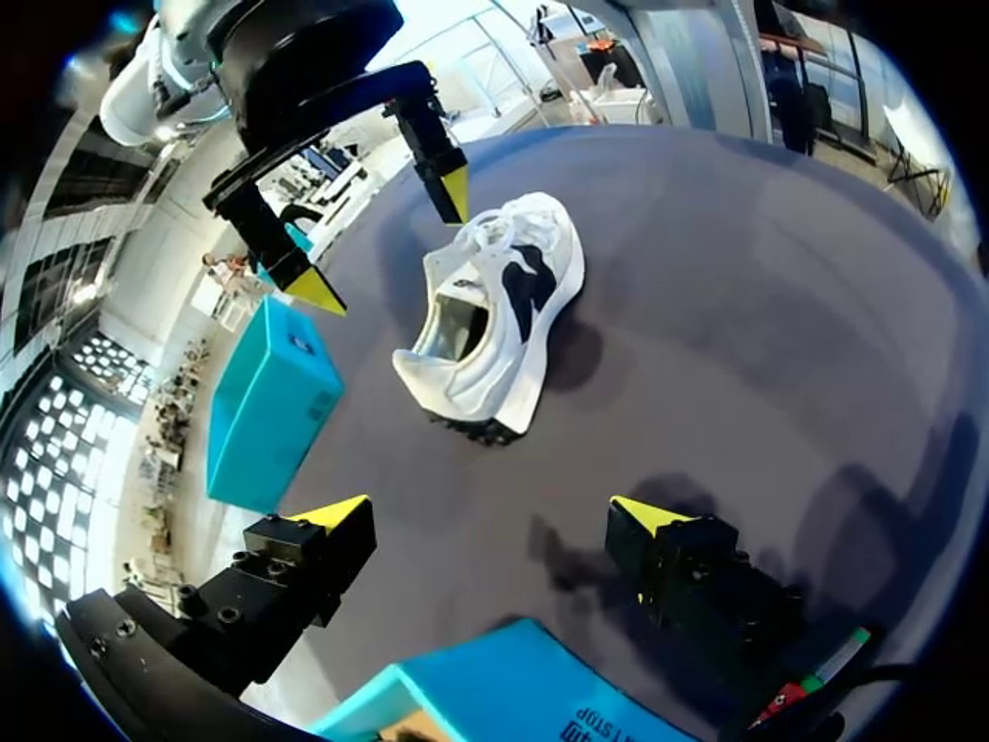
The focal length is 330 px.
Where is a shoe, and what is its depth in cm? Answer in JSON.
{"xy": [499, 285], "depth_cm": 25.3}
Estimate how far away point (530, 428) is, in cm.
28.3
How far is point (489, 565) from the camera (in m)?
0.246
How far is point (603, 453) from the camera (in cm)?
24.0
